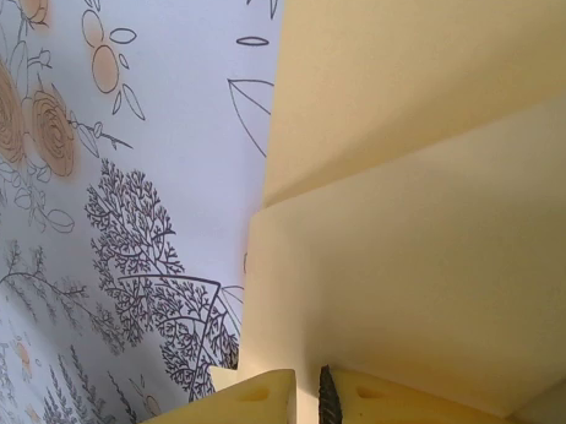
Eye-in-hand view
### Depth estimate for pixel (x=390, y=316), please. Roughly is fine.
3 in

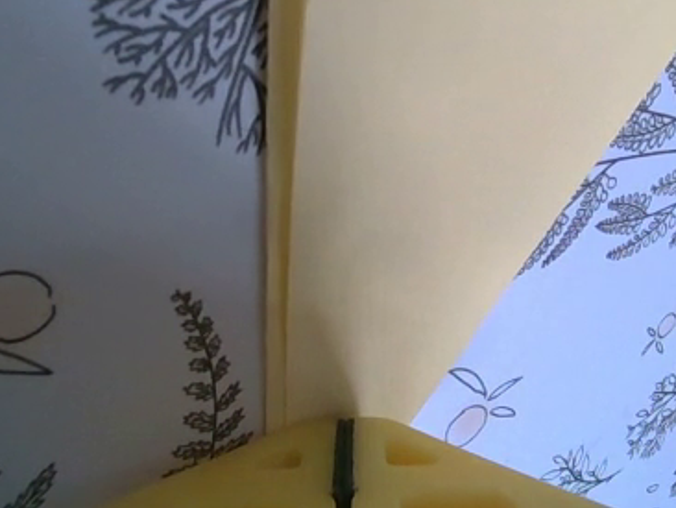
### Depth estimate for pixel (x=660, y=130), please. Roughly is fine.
4 in

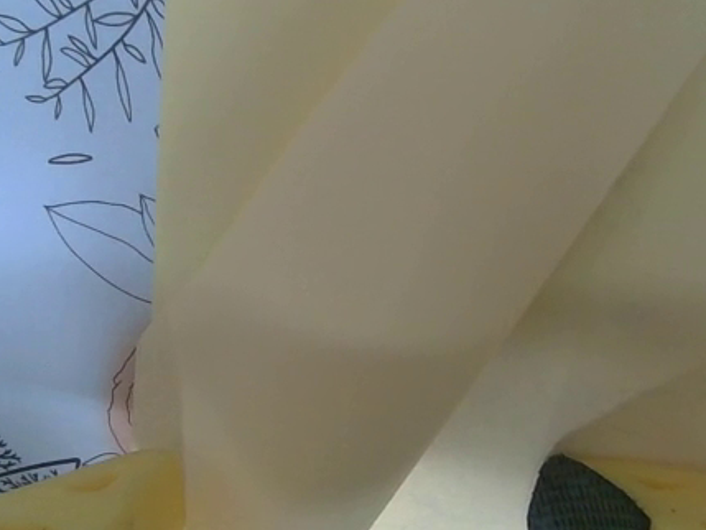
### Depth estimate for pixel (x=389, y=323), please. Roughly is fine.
3 in

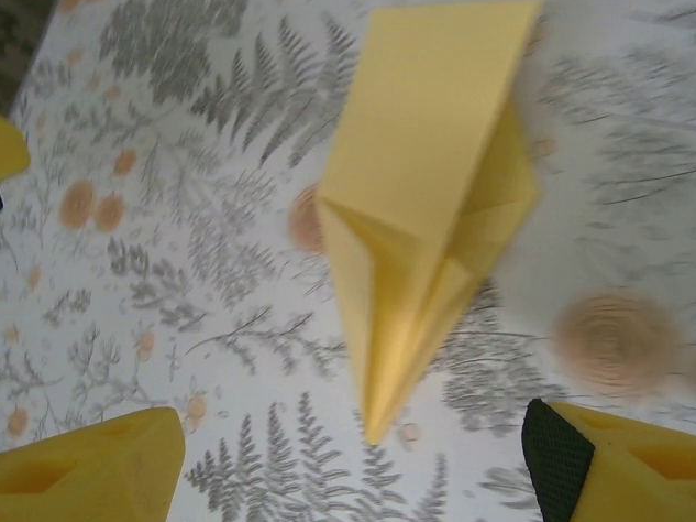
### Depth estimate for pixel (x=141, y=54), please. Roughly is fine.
13 in

